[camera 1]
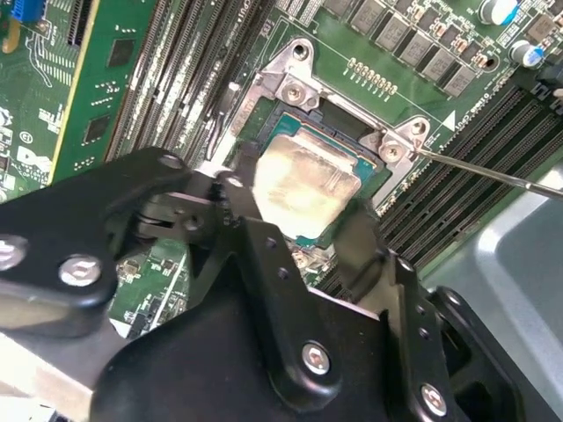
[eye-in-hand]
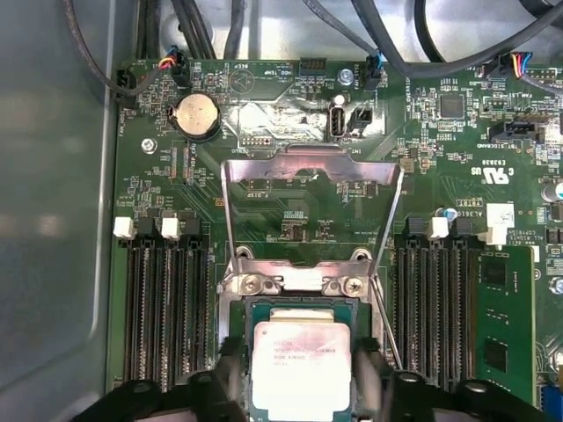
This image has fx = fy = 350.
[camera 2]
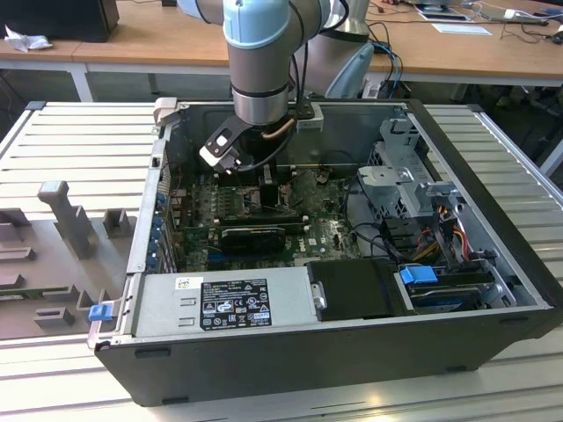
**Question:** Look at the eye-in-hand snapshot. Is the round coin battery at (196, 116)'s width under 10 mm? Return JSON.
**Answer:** {"result": false}

